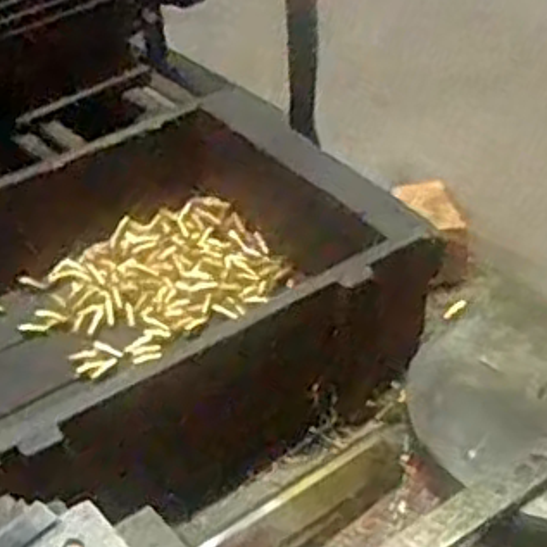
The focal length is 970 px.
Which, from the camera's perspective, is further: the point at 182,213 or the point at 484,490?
the point at 182,213

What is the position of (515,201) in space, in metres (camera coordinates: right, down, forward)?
(0.573, -0.168, 2.349)

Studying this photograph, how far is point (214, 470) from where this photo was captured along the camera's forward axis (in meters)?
0.751

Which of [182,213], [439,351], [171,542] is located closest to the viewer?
[171,542]

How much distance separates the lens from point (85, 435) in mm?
726

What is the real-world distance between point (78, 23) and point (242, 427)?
1.472 feet

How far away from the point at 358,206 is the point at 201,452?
230 millimetres

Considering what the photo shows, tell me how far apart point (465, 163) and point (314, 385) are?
1709mm

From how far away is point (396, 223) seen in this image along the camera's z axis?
751mm

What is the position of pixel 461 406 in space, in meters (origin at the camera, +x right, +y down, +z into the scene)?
(0.116, 0.082, 0.592)

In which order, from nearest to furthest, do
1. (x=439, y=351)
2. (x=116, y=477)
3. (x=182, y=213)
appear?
(x=439, y=351)
(x=116, y=477)
(x=182, y=213)

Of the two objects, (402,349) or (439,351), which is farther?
(402,349)

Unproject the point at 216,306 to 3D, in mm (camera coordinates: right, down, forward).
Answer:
(-49, 29, 839)

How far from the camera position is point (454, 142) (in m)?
2.439

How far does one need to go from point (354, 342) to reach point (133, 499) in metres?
0.215

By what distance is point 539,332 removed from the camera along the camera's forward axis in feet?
2.118

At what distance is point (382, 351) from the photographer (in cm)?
78.1

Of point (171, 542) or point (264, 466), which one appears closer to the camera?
point (171, 542)

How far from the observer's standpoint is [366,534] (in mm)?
576

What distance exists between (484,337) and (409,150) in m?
1.852

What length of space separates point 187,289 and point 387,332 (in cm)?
18.4

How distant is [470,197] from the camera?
7.807ft

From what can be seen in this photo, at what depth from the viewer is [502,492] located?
527 millimetres
